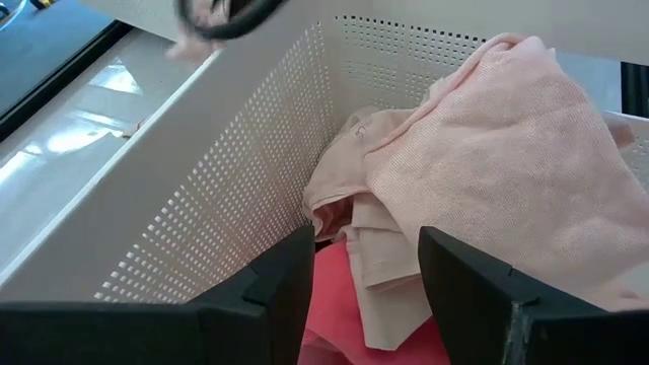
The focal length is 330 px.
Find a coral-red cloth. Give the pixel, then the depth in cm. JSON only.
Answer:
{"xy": [335, 304], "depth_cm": 15.1}

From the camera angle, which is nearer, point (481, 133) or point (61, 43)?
point (481, 133)

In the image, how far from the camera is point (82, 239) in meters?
0.10

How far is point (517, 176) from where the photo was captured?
126mm

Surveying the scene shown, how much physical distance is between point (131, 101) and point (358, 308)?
450mm

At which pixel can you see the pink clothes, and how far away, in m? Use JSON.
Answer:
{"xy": [507, 162], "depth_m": 0.127}

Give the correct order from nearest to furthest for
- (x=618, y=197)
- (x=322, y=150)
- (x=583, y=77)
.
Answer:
(x=618, y=197)
(x=322, y=150)
(x=583, y=77)

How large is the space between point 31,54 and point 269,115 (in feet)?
1.92

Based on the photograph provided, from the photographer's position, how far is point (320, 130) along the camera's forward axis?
0.22 meters

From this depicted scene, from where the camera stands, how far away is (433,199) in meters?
0.13

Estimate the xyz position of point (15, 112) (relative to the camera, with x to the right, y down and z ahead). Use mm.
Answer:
(-423, -100, 441)

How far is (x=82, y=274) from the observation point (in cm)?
10.5

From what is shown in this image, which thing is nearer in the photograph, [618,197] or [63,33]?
[618,197]

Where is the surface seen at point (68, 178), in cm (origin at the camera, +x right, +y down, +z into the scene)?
(-31.2, -0.8, 39.0)

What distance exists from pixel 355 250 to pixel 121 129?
403 mm

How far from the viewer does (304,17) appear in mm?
172

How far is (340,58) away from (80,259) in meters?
0.16

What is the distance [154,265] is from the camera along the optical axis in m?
0.13

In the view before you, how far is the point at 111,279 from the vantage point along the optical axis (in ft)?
0.38
